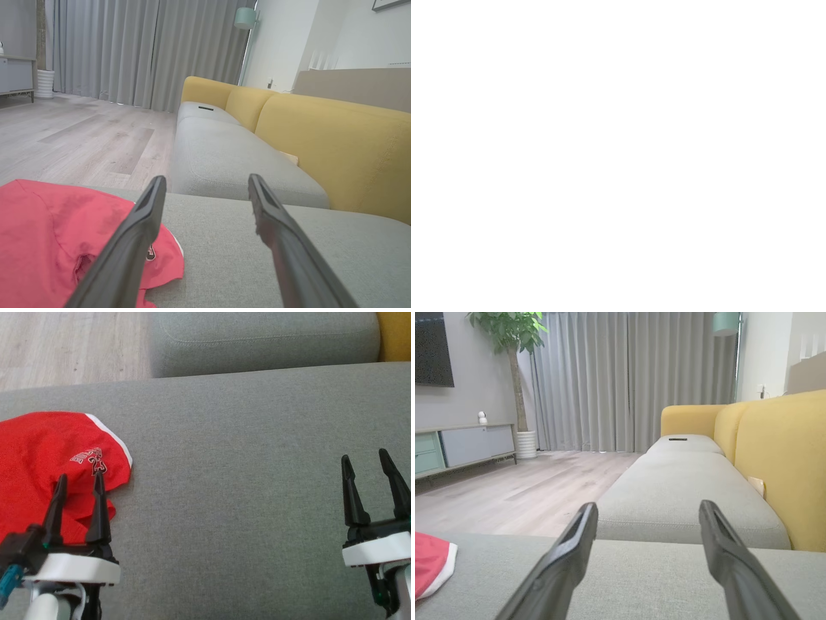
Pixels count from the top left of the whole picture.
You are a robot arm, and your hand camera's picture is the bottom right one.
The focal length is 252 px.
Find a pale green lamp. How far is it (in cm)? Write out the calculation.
Location: (726, 323)
Endpoints: (712, 322), (739, 322)
Size in pixels = 739 - 712 = 27 px
Physical size: about 29.3 cm
Depth = focal length * physical size / size in pixels = 252 * 29.3 / 27 = 273.5 cm
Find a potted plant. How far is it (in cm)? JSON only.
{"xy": [510, 321], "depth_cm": 282.8}
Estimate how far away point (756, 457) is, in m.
1.07
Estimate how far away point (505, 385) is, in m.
3.25
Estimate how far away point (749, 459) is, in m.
1.20
